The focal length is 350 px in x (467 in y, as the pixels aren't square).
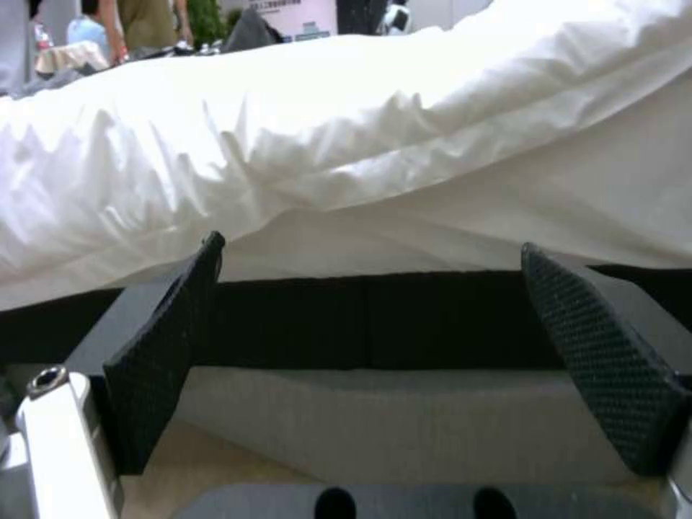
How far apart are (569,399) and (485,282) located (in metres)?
0.18

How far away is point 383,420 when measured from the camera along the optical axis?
544 millimetres

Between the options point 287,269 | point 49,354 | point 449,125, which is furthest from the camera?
point 49,354

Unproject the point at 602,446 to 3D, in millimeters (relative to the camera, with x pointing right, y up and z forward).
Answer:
(378, -204, 520)

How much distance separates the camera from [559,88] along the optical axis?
0.36 metres

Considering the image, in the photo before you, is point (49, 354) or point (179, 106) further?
point (49, 354)

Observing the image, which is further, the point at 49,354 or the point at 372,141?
the point at 49,354

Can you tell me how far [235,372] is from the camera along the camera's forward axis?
0.61 metres

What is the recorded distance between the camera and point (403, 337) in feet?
1.71

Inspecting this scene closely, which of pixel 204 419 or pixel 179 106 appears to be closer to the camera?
pixel 179 106

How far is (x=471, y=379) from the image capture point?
51.6 centimetres

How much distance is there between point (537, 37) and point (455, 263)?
0.21 meters

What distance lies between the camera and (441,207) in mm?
432

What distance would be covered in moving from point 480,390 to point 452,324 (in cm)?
8.4

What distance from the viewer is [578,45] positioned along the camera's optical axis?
1.165ft

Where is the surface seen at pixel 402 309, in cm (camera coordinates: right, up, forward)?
(7.7, -5.0, 50.8)

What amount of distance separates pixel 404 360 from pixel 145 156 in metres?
0.41

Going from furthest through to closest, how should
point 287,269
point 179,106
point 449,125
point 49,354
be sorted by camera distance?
point 49,354 → point 287,269 → point 179,106 → point 449,125

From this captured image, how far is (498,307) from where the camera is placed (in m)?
0.48

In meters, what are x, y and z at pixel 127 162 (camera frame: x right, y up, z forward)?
(-0.287, 0.098, 0.450)

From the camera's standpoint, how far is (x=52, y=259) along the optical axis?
490 millimetres

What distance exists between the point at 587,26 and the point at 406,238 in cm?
25.1

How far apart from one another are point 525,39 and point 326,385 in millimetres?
434
